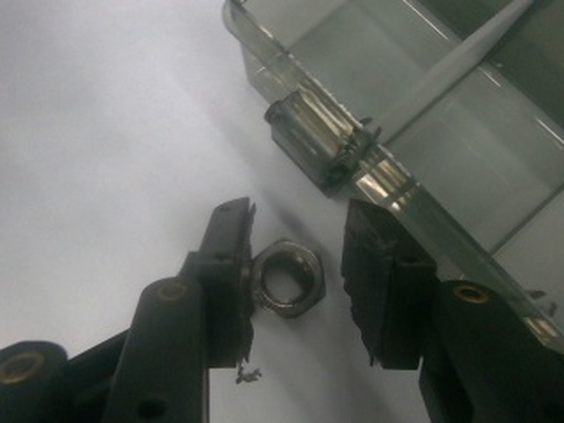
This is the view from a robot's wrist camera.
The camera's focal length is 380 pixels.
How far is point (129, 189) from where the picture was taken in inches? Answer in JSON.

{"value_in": 4.9}

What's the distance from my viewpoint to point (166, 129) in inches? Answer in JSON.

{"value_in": 5.1}

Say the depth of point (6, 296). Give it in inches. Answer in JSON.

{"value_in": 4.7}

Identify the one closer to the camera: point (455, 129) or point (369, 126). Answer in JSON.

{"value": "point (369, 126)"}

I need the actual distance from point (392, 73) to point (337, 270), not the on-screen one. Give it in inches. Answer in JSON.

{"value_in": 2.7}

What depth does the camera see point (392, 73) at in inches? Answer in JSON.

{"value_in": 5.1}

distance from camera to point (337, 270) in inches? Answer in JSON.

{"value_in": 4.7}

